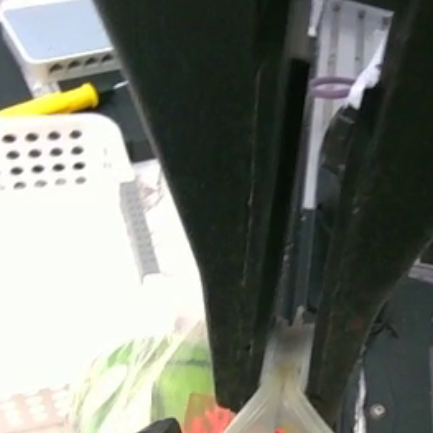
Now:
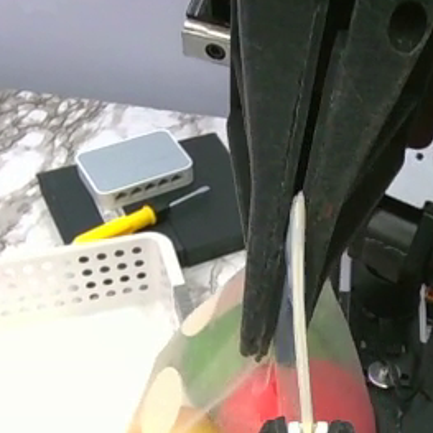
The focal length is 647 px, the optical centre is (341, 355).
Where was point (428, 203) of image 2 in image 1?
hidden
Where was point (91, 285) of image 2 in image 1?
[17, 171]
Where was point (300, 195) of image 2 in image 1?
moved
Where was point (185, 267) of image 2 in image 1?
[133, 162]
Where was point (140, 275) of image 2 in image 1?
[78, 165]
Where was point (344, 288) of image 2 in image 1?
[309, 205]
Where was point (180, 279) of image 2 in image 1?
[129, 174]
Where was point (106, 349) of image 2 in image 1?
[33, 249]
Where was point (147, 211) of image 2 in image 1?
[88, 90]
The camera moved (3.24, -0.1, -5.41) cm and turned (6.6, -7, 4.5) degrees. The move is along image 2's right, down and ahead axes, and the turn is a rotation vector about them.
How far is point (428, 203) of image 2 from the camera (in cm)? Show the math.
In image 1: hidden, so can't triangulate
Depth ≈ 50.6 cm
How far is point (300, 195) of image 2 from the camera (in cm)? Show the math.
In image 1: it moved, so can't triangulate
Depth ≈ 14.4 cm
